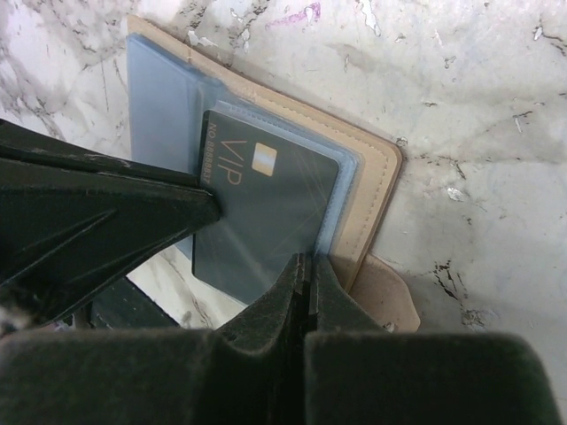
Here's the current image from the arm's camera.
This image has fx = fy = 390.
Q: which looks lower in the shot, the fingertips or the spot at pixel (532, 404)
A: the spot at pixel (532, 404)
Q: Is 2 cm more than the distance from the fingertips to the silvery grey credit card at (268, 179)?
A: no
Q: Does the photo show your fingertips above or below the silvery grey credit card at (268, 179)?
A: below
